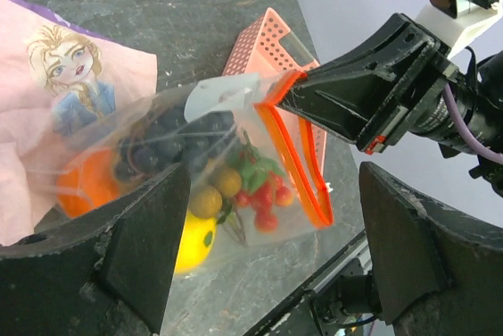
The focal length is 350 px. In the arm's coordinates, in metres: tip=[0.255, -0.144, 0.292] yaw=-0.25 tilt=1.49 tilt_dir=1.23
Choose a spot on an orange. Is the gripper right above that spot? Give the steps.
Orange: pixel (92, 179)
Where the gripper would land: (34, 258)
Error right in the picture ≈ 0.001 m
Error up in the picture ≈ 0.054 m
Picture right, in the arm's axes = (cos(yaw), sin(yaw)) = (cos(-0.25), sin(-0.25)) = (0.969, -0.247)
Picture up, in the arm's axes = (-sin(yaw), cos(yaw)) = (0.247, 0.969)
Move = error right · picture right + error up · picture up = 0.001 · (0.969, -0.247) + 0.054 · (0.247, 0.969) = (0.014, 0.052) m
New position = tip + move = (0.255, -0.144) + (0.014, 0.052) = (0.269, -0.092) m
Distance to move = √(0.014² + 0.052²) = 0.054 m
Lined up (within 0.02 m)? 0.054 ≥ 0.02, so no
